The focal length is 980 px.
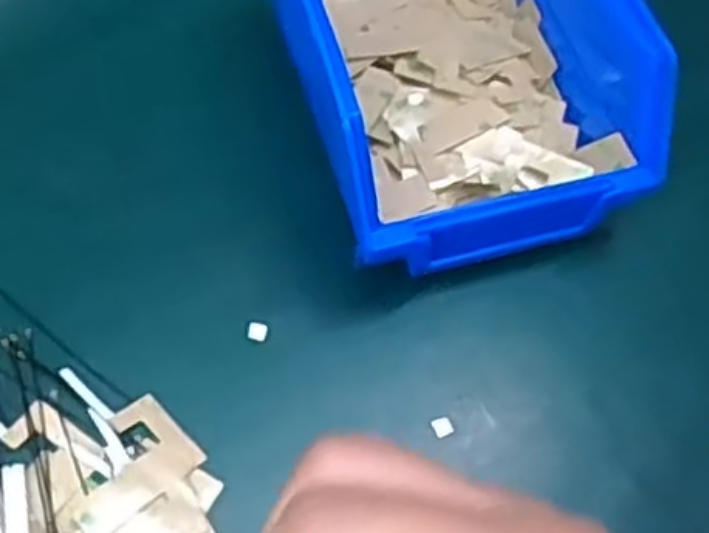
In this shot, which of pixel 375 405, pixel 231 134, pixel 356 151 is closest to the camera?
pixel 356 151

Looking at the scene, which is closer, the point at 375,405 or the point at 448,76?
the point at 375,405

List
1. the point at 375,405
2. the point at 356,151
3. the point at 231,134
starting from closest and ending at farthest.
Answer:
the point at 356,151
the point at 375,405
the point at 231,134

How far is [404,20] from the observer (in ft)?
1.204

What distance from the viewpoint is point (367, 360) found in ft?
1.067

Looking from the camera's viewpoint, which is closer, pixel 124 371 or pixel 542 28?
pixel 124 371

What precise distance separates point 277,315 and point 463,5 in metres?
0.144

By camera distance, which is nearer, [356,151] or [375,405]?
[356,151]

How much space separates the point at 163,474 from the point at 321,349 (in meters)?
0.065

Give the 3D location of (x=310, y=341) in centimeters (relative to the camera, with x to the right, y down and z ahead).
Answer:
(-1.5, 2.5, 32.6)

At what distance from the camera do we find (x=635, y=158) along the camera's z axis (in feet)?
1.077

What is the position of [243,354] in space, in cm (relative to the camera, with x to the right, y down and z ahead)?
(-3.7, 2.9, 32.4)

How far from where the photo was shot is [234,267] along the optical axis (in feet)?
1.105

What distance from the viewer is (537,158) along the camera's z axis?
1.116ft

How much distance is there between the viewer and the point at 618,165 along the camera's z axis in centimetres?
33.2

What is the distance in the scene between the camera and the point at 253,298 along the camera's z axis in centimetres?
33.2

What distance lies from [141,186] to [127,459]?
0.099 meters

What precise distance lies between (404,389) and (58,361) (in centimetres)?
11.3

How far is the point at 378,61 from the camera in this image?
0.358 meters

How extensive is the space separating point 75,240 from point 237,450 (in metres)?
0.093

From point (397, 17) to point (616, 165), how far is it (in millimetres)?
100

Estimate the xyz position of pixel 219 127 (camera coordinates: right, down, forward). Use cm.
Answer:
(-4.9, -5.0, 35.4)

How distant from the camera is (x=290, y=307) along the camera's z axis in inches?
13.00
